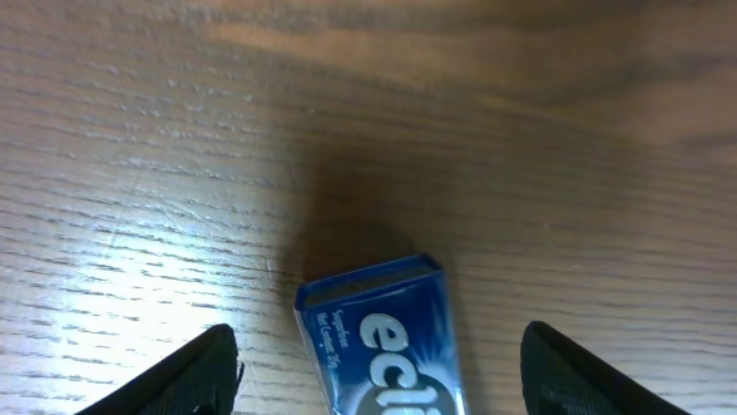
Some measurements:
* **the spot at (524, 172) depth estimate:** 12 cm
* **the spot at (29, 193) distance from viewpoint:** 11 cm
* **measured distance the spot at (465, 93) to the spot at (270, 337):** 9 cm
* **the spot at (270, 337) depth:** 12 cm
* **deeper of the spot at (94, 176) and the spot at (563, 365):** The spot at (94, 176)
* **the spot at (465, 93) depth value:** 12 cm
